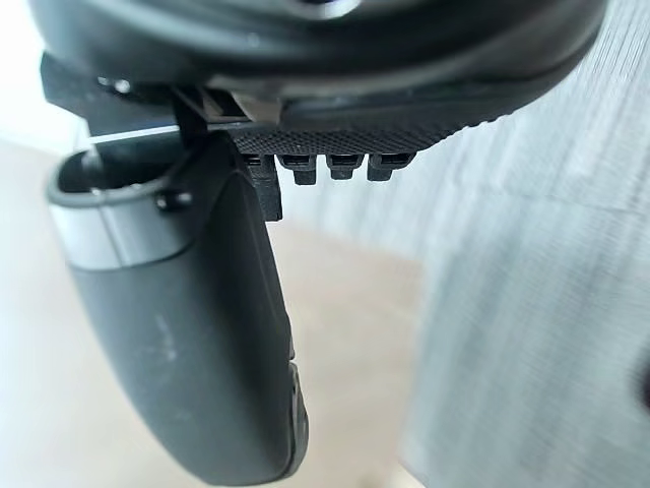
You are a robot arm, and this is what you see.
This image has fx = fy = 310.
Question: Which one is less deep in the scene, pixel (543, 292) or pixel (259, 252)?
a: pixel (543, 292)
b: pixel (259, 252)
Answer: b: pixel (259, 252)

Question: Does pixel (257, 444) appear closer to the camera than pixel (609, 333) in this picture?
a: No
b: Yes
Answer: b: Yes

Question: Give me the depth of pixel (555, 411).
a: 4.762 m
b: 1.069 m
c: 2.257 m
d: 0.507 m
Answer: d: 0.507 m

